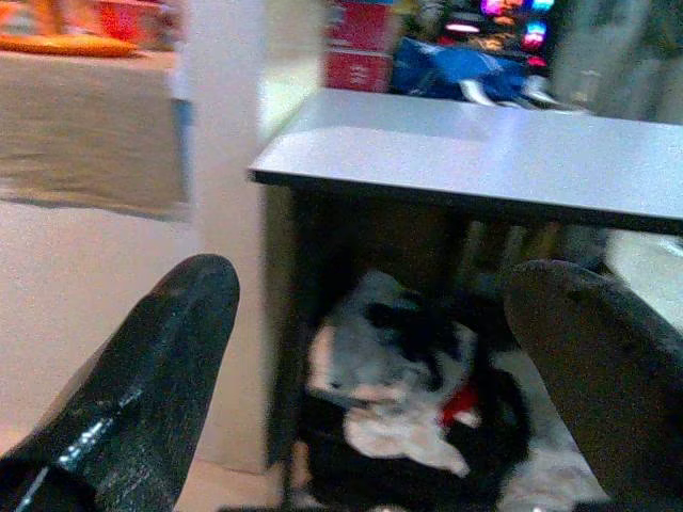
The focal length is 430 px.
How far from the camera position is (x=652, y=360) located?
0.210 feet

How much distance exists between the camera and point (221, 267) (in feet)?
0.308

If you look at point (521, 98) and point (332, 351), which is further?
point (521, 98)

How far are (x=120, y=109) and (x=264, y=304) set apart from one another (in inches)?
14.30

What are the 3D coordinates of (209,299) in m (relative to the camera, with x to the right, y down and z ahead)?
(-0.026, 0.009, 0.083)

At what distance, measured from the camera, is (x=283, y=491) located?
0.828 meters

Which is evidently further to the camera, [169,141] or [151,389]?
[169,141]

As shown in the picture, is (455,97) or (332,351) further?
(455,97)

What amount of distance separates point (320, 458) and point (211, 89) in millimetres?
692

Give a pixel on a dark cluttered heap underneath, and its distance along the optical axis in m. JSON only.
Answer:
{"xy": [416, 394], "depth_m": 0.881}

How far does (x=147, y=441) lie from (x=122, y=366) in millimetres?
11

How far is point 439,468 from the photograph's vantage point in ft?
2.470

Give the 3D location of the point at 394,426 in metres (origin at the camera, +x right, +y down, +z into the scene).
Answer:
(0.092, 0.322, 0.800)

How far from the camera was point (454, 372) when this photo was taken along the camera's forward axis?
3.119ft

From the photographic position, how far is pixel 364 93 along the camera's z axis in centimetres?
110.7

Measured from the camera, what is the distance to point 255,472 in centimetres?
92.0

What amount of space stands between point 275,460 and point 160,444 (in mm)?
987

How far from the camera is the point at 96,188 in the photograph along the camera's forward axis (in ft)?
2.179
